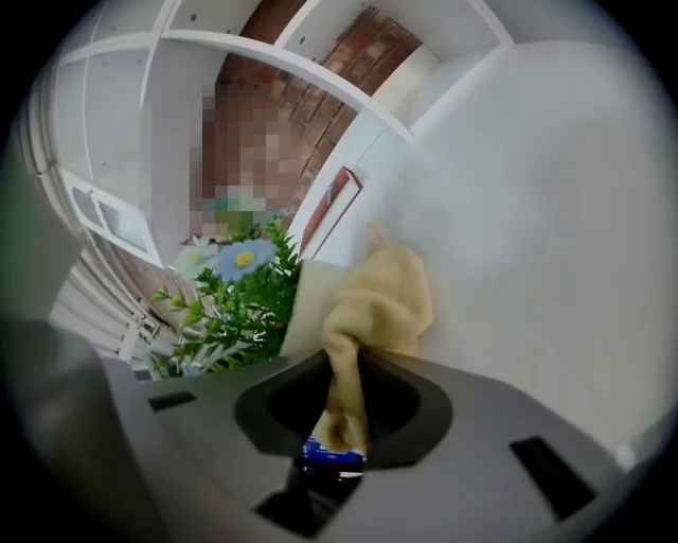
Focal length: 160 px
Range to the spot at pixel (418, 221)?
A) 6.0 inches
B) 1.6 inches
C) 3.1 inches
A
What's the range from the camera to the spot at pixel (354, 124)?
A) 23.9 inches
B) 13.7 inches
B
In terms of distance to the camera, which is greater: the spot at pixel (441, 328) or the spot at pixel (418, 280)?
A) the spot at pixel (418, 280)
B) the spot at pixel (441, 328)
A
Tell me the distance from the viewpoint to the spot at pixel (328, 153).
A) 12.1 inches
B) 18.6 inches
B
Who's closer to the camera, the spot at pixel (475, 368) or the spot at pixel (397, 231)?
A) the spot at pixel (475, 368)
B) the spot at pixel (397, 231)
A
Now find how far the spot at pixel (328, 153) is from the spot at pixel (397, 231).
A) 11.0 inches
B) 18.8 inches
C) 6.4 inches
D) 3.7 inches
B
